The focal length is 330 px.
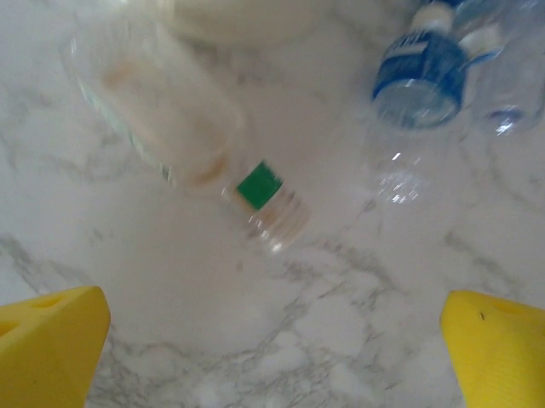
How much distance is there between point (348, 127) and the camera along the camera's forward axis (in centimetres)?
27.4

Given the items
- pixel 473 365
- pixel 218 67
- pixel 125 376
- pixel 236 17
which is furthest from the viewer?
pixel 218 67

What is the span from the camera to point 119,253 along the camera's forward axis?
20.8cm

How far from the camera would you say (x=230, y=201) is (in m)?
0.23

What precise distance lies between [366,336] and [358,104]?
0.19m

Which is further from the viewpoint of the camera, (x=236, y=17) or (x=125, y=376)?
(x=236, y=17)

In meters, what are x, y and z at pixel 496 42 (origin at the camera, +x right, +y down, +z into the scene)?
(0.190, -0.135, 0.277)

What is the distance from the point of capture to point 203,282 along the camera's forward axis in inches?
8.73

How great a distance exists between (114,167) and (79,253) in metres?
0.06

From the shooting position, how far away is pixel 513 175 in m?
0.33

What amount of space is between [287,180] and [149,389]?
16.5cm

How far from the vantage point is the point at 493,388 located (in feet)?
0.24

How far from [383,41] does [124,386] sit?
13.17 inches

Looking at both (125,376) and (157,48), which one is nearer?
(125,376)

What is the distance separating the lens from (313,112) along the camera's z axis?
0.873 feet

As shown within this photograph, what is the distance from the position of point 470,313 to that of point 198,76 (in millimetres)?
223

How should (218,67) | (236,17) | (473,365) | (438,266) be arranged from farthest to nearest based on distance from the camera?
(438,266) > (218,67) > (236,17) > (473,365)

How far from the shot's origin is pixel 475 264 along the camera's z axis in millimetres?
296

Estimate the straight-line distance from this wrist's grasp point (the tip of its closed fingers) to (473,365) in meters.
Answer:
0.05

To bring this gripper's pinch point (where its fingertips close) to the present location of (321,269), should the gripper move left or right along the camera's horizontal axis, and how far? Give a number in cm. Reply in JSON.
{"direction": "right", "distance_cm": 3.6}

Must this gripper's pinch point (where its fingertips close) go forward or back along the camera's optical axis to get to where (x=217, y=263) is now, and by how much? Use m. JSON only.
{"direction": "forward", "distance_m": 0.131}

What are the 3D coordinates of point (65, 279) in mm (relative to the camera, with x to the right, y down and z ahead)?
(-123, 46, 197)

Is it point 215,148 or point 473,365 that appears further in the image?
point 215,148

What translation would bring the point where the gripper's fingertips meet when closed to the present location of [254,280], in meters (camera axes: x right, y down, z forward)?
(-0.013, 0.025, 0.137)

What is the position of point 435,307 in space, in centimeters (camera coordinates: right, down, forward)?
(13.7, 8.7, 27.6)

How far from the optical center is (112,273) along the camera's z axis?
20.6cm

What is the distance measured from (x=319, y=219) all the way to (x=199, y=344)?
0.12 metres
